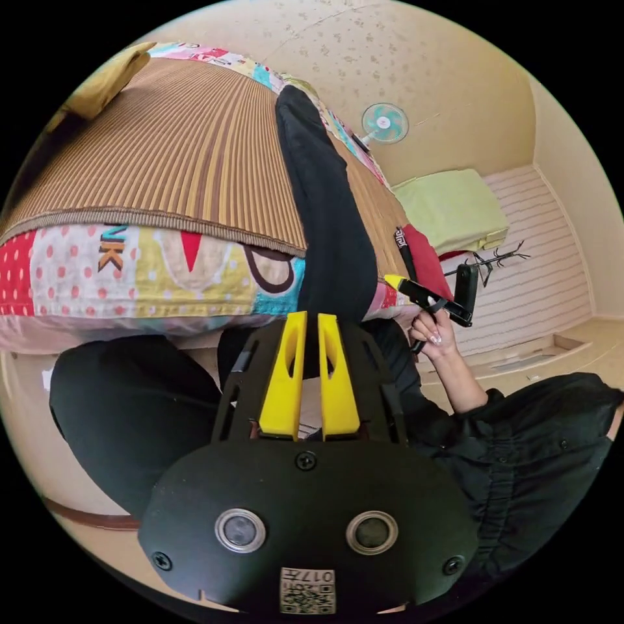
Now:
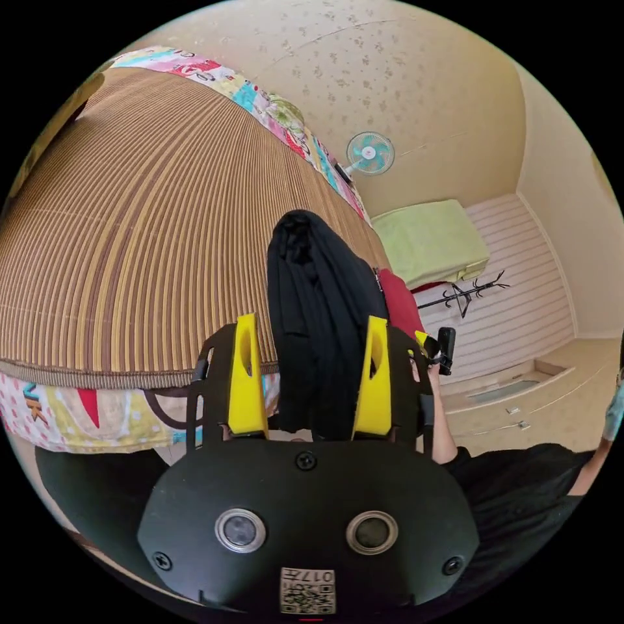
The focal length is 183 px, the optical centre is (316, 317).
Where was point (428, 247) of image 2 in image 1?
[448, 215]
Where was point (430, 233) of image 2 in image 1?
[450, 201]
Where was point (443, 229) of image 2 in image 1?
[462, 198]
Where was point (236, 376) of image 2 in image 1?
moved
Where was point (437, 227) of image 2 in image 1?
[457, 195]
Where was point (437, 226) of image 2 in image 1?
[456, 195]
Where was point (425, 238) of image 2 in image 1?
[445, 207]
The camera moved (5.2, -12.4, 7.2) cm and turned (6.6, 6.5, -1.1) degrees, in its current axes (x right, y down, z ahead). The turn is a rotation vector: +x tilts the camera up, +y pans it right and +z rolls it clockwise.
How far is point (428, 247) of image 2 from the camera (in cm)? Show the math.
Same point in image 1: (448, 215)
Lens distortion: too large to triangulate
Depth ≈ 158.6 cm
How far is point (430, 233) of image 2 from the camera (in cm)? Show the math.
Same point in image 1: (450, 201)
Lens distortion: too large to triangulate
Depth ≈ 156.0 cm
